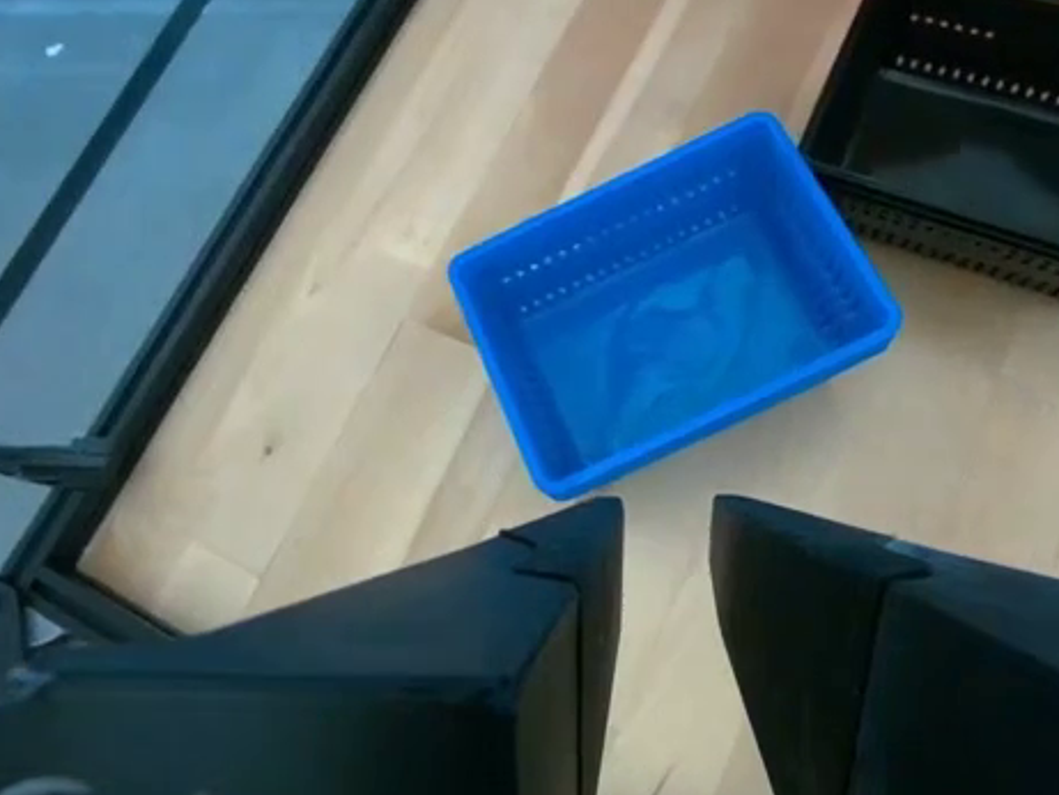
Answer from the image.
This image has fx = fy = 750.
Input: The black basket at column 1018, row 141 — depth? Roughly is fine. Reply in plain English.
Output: Relative to the camera, the black basket at column 1018, row 141 sits at a depth of 371 millimeters.
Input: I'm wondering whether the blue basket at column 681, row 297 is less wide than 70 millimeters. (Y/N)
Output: N.
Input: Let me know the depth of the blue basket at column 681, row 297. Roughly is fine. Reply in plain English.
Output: In camera coordinates, the blue basket at column 681, row 297 has a depth of 368 millimeters.
